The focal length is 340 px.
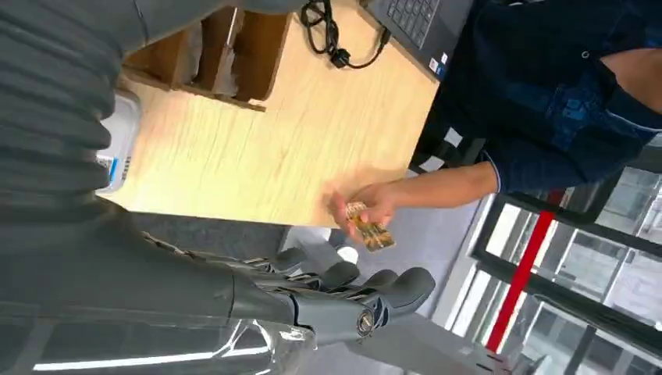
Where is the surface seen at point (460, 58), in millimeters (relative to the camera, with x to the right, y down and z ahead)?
(255, -260, 664)

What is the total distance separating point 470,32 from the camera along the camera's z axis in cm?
64.1

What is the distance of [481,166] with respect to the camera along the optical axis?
584 mm

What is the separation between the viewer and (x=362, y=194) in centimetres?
52.3

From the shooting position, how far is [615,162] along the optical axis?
563mm

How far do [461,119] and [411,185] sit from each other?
26.8 cm

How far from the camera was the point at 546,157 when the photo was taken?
582 mm

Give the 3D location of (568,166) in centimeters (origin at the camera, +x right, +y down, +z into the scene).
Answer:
(40.9, -4.0, 57.8)

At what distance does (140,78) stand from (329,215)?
13.26 inches

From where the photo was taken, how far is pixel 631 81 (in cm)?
52.1

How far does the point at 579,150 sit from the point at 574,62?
0.480 feet

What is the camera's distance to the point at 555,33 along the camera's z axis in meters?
0.568

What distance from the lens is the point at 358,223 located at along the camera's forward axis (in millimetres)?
505

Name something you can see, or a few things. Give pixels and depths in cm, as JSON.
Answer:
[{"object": "white card reader", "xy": [121, 141], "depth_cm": 26.6}]

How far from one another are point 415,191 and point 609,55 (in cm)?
38.3
